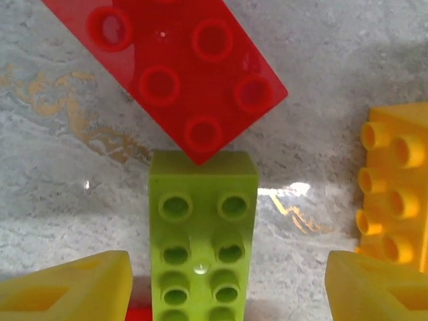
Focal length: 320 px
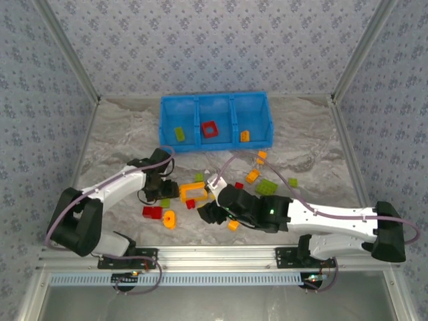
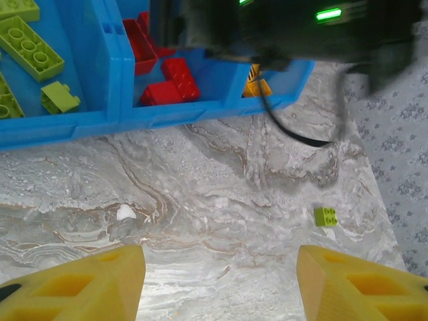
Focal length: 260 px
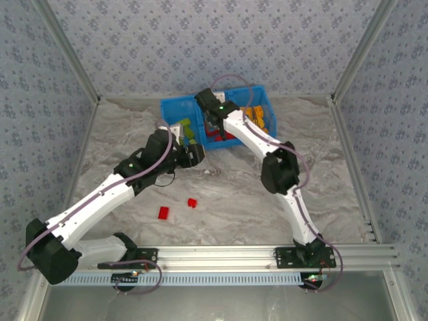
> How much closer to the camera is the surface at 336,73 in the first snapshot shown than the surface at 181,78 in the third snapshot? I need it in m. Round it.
0.28 meters
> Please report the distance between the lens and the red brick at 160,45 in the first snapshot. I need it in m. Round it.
Approx. 0.07 meters
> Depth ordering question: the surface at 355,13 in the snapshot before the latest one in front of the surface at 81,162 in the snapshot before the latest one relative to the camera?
Yes
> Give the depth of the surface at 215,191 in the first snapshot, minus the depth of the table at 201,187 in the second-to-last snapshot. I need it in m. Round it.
-0.27 meters
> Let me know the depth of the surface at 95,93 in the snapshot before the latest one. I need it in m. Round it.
Approx. 0.27 meters
